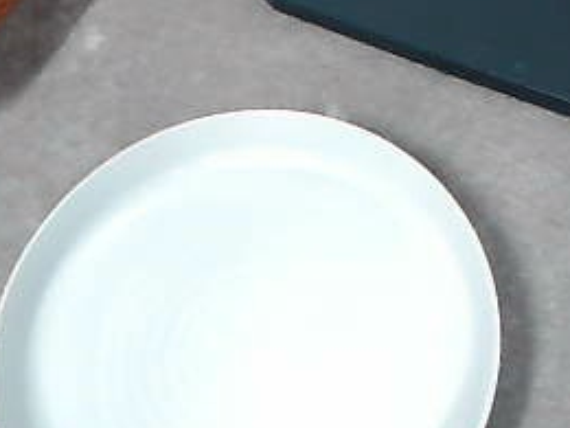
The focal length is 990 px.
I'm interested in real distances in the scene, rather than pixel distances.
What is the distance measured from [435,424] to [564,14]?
0.166 metres

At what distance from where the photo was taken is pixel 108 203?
15.56 inches

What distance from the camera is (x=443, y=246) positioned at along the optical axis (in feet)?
1.159

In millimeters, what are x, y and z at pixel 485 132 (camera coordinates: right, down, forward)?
(74, -30, 380)

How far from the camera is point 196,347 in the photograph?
0.365 metres

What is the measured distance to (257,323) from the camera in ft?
1.193

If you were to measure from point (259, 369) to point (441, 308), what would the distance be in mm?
67

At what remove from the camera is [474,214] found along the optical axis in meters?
0.366

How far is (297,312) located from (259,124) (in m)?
0.077

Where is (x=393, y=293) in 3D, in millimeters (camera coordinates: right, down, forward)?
(38, 28, 355)

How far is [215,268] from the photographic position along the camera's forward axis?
378 millimetres

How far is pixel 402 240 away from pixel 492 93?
0.229 feet

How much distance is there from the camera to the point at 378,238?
36.6 centimetres

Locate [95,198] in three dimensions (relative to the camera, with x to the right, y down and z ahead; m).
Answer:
(-0.076, -0.006, 0.393)

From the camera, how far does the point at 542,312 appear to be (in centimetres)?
34.4

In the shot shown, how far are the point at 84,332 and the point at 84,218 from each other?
0.047 meters

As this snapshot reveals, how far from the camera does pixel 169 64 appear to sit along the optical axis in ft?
1.420

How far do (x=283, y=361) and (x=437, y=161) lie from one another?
9.5 centimetres
